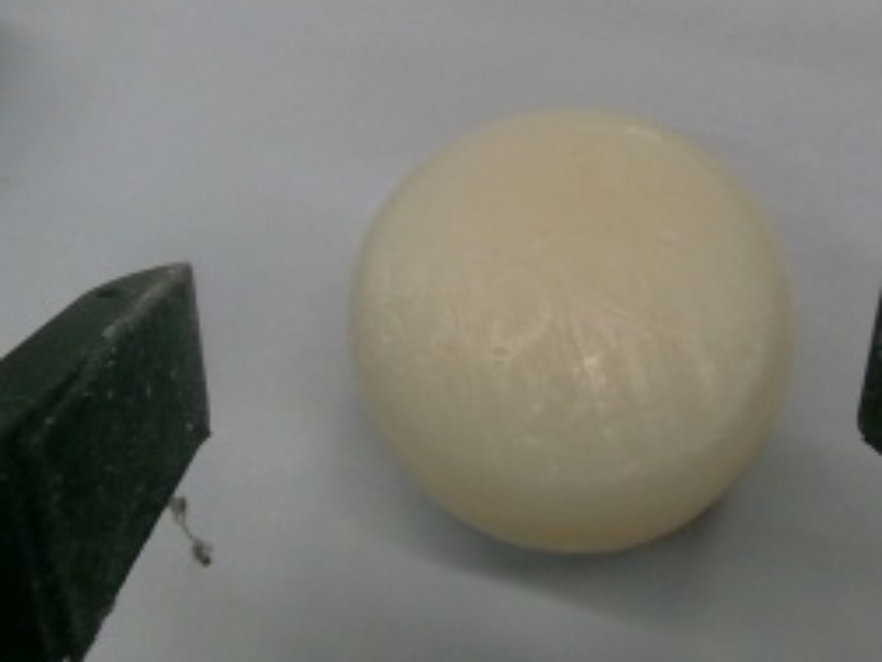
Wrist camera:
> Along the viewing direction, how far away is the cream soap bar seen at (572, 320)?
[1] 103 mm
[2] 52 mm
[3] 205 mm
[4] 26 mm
1
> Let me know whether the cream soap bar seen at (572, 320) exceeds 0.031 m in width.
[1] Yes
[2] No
1
